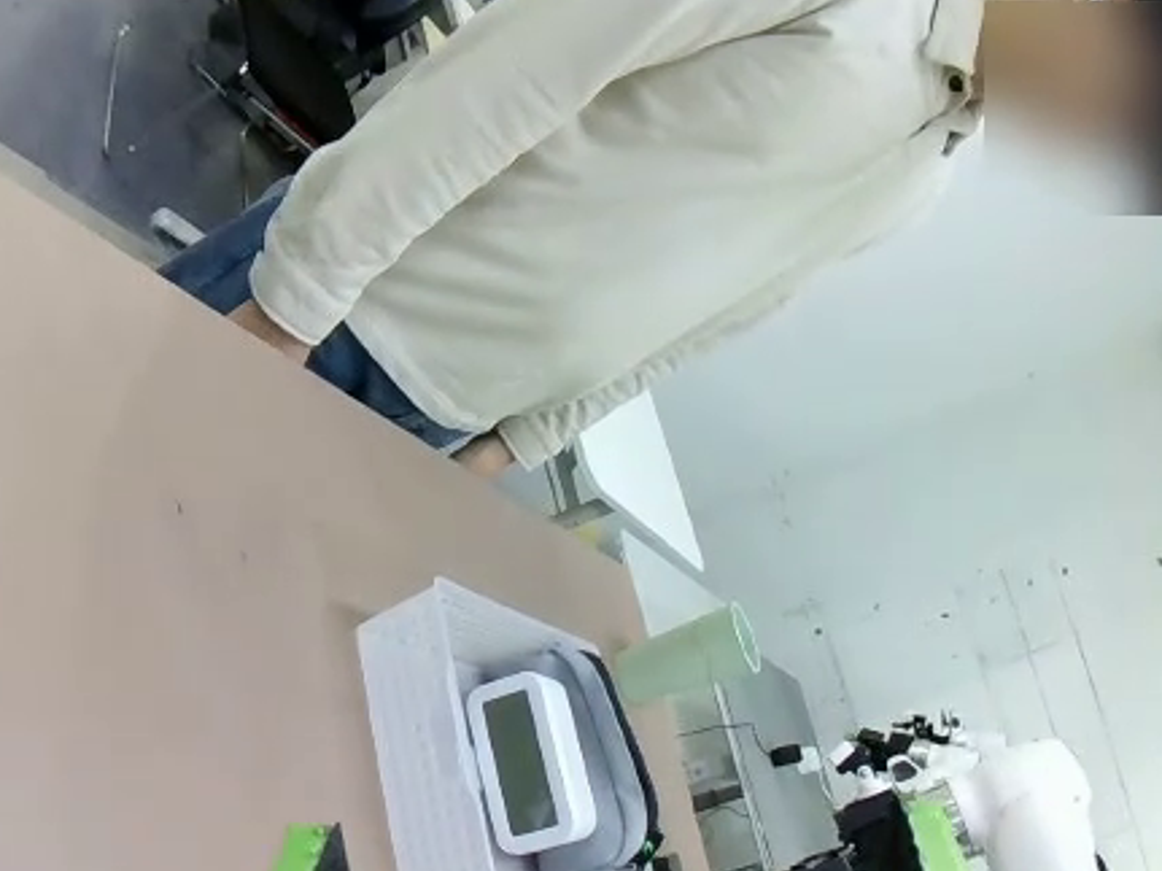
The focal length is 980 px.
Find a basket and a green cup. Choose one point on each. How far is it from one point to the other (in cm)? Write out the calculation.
Basket: pixel (403, 764), depth ≈ 62.0 cm
Green cup: pixel (691, 653), depth ≈ 110.3 cm
Offset across the image ≈ 26.2 cm
Depth offset = 110.3 − 62.0 = 48.3 cm
Total distance = √(offset across the image² + depth offset²) = √(26.2² + 48.3²) = 54.9 cm
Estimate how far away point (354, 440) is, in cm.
75.8
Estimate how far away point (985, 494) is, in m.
3.720
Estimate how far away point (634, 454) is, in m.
1.638
